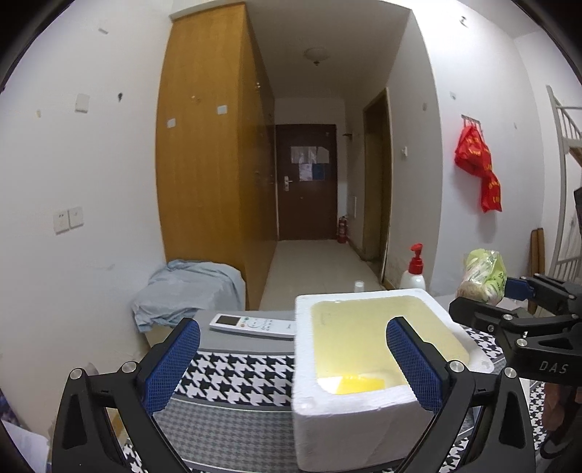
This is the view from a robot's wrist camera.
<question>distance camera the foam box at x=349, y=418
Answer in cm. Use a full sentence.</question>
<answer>In this image, the depth of the foam box at x=349, y=418 is roughly 11.6 centimeters.</answer>
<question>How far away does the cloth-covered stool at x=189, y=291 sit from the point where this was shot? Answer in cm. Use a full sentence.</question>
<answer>Seen from the camera, the cloth-covered stool at x=189, y=291 lies at a depth of 110.8 centimeters.</answer>
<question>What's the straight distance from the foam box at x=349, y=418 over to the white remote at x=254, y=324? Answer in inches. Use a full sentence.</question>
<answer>Taking depth into account, the foam box at x=349, y=418 and the white remote at x=254, y=324 are 14.2 inches apart.</answer>
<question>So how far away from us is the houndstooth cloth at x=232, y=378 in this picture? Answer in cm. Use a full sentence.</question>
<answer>The houndstooth cloth at x=232, y=378 has a depth from the camera of 32.6 centimeters.</answer>
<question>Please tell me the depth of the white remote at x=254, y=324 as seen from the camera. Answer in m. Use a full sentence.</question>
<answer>Measured from the camera, the white remote at x=254, y=324 is 0.453 meters away.</answer>
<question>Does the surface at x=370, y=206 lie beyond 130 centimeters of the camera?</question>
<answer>yep</answer>
